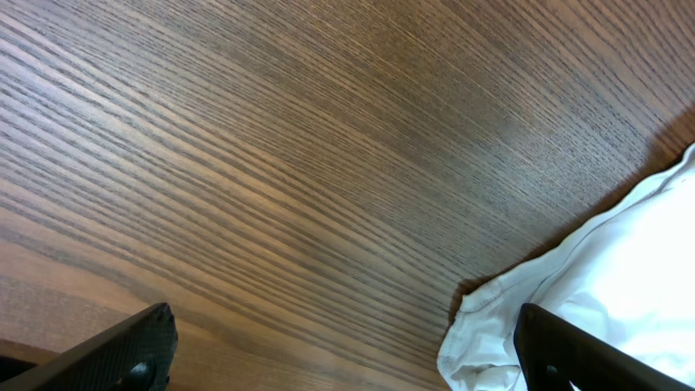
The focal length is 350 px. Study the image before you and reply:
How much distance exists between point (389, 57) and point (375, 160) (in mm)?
51

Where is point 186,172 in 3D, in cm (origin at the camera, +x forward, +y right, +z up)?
(17.9, -8.2, 1.2)

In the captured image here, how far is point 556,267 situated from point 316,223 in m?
0.158

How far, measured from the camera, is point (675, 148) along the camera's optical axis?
19.3 centimetres

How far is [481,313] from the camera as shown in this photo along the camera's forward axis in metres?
0.241

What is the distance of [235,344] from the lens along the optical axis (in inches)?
9.97

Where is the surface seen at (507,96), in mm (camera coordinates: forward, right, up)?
(170, 77, 49)

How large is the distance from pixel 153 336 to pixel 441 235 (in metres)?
0.165

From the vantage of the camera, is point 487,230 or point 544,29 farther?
point 487,230

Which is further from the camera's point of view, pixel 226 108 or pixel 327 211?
pixel 327 211

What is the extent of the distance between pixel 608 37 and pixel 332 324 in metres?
0.226

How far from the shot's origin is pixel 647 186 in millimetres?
200

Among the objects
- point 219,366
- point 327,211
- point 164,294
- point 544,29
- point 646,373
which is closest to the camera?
point 646,373

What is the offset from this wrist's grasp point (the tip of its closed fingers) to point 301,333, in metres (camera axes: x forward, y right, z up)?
(0.156, -0.033, -0.065)

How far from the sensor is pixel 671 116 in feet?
0.598

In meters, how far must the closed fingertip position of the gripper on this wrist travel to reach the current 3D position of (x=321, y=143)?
0.101

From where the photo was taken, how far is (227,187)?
0.185 metres

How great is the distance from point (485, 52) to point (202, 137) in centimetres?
13.8

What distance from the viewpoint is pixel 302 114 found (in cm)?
16.7

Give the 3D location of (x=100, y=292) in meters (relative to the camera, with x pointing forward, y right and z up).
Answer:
(0.218, -0.155, -0.060)

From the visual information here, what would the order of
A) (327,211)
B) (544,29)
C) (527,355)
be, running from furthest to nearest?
(327,211), (544,29), (527,355)

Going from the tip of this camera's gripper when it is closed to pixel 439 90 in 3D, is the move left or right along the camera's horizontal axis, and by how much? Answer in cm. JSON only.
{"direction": "right", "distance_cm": 4.4}

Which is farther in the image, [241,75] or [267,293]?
[267,293]

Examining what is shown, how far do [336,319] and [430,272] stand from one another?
7.4cm

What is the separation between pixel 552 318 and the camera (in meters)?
0.081

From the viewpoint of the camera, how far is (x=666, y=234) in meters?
0.212

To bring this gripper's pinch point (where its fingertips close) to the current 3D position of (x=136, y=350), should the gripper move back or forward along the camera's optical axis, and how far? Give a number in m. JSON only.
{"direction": "back", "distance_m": 0.017}
